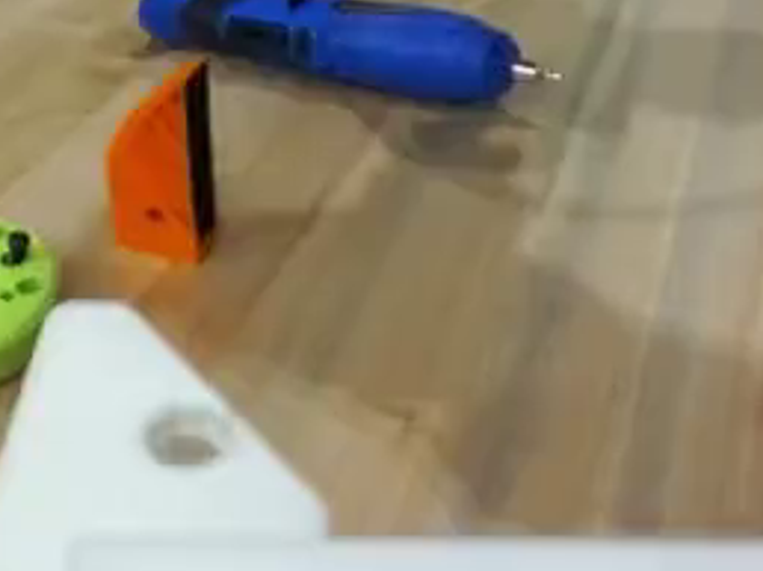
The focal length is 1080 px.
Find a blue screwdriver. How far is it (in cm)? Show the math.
Location: (329, 36)
Opposite edges: (137, 6), (549, 74)
Size in pixels = √((549 − 137)² + (74 − 6)²) = 418 px
Actual size ≈ 22.1 cm
Depth = focal length × actual size / size in pixels = 1080 × 22.1 / 418 = 57.1 cm
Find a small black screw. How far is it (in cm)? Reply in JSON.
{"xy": [16, 241], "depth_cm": 41.0}
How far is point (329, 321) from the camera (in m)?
0.41
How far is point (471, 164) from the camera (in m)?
0.51
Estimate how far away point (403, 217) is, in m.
0.47
